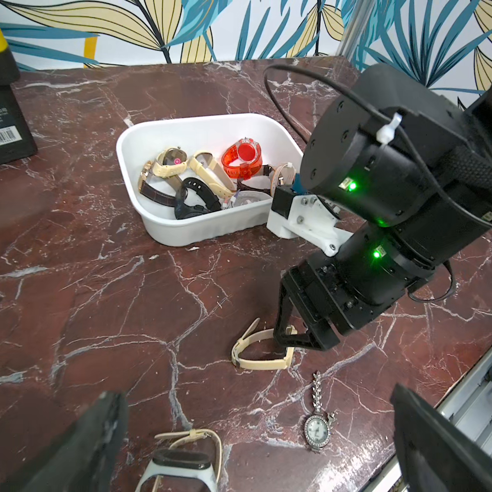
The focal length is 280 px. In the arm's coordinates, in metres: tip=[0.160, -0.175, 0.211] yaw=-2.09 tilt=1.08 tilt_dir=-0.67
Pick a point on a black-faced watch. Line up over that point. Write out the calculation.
Black-faced watch: pixel (180, 462)
Where the gripper would land: (204, 427)
Gap right in the image ≈ -0.018 m
Gap up in the image ≈ -0.022 m
Image right, in the arm's axes = (cos(yaw), sin(yaw)) = (cos(-2.09), sin(-2.09)) = (-0.496, -0.868)
Image up, in the arm's axes = (-sin(yaw), cos(yaw)) = (0.868, -0.496)
Move = gap right × image right + gap up × image up = -0.018 × (-0.496, -0.868) + (-0.022) × (0.868, -0.496) = (-0.010, 0.027) m
New position = tip + move = (0.160, -0.175) + (-0.010, 0.027) = (0.150, -0.148) m
Length of the move = √((-0.010)² + 0.027²) = 0.029 m
Lined up already (within 0.02 m)? 0.029 ≥ 0.02, so no
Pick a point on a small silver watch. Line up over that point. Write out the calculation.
Small silver watch: pixel (315, 429)
Where the gripper would land: (204, 427)
Gap right in the image ≈ 0.111 m
Gap up in the image ≈ 0.000 m
Image right, in the arm's axes = (cos(yaw), sin(yaw)) = (cos(-2.09), sin(-2.09)) = (-0.496, -0.868)
Image up, in the arm's axes = (-sin(yaw), cos(yaw)) = (0.868, -0.496)
Move = gap right × image right + gap up × image up = 0.111 × (-0.496, -0.868) + 0.000 × (0.868, -0.496) = (-0.055, -0.096) m
New position = tip + move = (0.160, -0.175) + (-0.055, -0.096) = (0.105, -0.271) m
Length of the move = √((-0.055)² + (-0.096)²) = 0.111 m
Lined up already (within 0.02 m)? 0.111 ≥ 0.02, so no
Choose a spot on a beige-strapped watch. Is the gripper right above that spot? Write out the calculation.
Beige-strapped watch: pixel (260, 355)
Where the gripper would land: (204, 427)
Gap right in the image ≈ 0.057 m
Gap up in the image ≈ 0.066 m
Image right, in the arm's axes = (cos(yaw), sin(yaw)) = (cos(-2.09), sin(-2.09)) = (-0.496, -0.868)
Image up, in the arm's axes = (-sin(yaw), cos(yaw)) = (0.868, -0.496)
Move = gap right × image right + gap up × image up = 0.057 × (-0.496, -0.868) + 0.066 × (0.868, -0.496) = (0.029, -0.082) m
New position = tip + move = (0.160, -0.175) + (0.029, -0.082) = (0.189, -0.257) m
Length of the move = √(0.029² + (-0.082)²) = 0.087 m
Lined up (within 0.02 m)? 0.087 ≥ 0.02, so no
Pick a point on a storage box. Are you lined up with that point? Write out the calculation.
Storage box: pixel (198, 230)
Where the gripper would land: (204, 427)
Gap right in the image ≈ -0.029 m
Gap up in the image ≈ 0.185 m
Image right, in the arm's axes = (cos(yaw), sin(yaw)) = (cos(-2.09), sin(-2.09)) = (-0.496, -0.868)
Image up, in the arm's axes = (-sin(yaw), cos(yaw)) = (0.868, -0.496)
Move = gap right × image right + gap up × image up = -0.029 × (-0.496, -0.868) + 0.185 × (0.868, -0.496) = (0.175, -0.067) m
New position = tip + move = (0.160, -0.175) + (0.175, -0.067) = (0.335, -0.242) m
Length of the move = √(0.175² + (-0.067)²) = 0.187 m
Lined up (within 0.02 m)? 0.187 ≥ 0.02, so no
